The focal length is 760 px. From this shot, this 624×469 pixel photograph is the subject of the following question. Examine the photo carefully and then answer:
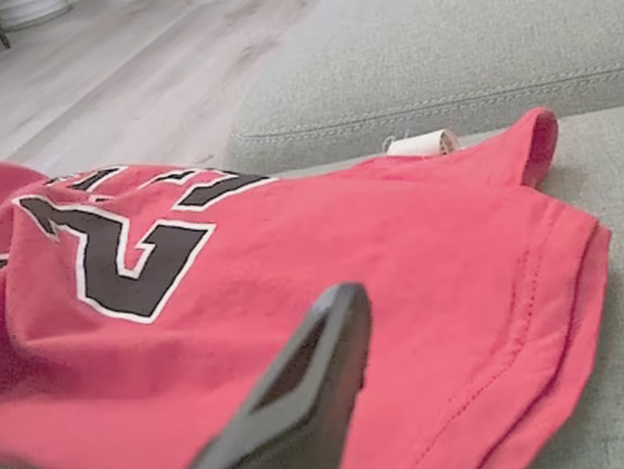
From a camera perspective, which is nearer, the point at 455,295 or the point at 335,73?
the point at 455,295

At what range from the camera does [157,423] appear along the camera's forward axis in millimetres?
217

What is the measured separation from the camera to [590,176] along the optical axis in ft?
0.95

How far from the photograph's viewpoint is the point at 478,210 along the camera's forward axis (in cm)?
23.7

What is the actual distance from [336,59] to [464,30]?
0.10 metres

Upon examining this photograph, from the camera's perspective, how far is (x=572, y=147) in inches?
12.68

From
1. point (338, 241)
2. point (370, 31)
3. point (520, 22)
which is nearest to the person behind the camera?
point (338, 241)

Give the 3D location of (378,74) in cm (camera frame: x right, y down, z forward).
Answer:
(4.9, -11.9, 57.5)

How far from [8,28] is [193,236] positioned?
3.30 metres

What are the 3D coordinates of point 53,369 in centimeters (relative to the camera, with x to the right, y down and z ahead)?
(-7.9, 4.3, 26.7)

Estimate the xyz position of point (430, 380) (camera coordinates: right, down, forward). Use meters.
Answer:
(0.030, 0.038, 0.197)

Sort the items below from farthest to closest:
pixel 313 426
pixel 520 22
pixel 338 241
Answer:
1. pixel 520 22
2. pixel 338 241
3. pixel 313 426

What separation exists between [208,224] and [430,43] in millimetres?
336

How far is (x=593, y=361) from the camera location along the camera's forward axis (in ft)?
0.62

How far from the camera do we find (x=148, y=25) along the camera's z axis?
8.988 ft

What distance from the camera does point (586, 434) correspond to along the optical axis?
0.18 m

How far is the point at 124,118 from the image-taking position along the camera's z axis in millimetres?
1920

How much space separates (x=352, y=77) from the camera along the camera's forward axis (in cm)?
58.5

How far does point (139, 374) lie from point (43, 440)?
0.03 m

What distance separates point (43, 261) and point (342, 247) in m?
0.11

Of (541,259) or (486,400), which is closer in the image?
(486,400)

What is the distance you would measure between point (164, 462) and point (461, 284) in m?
0.09

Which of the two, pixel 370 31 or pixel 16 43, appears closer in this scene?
pixel 370 31
